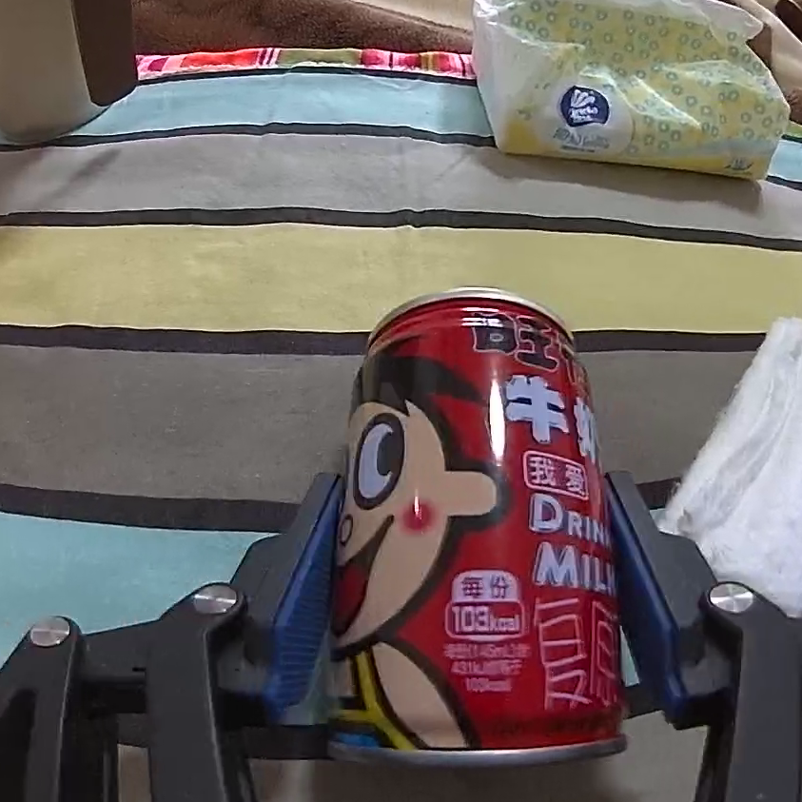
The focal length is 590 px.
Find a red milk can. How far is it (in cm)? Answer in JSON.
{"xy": [479, 553], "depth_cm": 8.6}
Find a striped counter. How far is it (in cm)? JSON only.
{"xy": [101, 276], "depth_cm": 15.4}
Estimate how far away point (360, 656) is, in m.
0.081
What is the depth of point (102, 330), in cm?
14.3
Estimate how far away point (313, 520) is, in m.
0.099
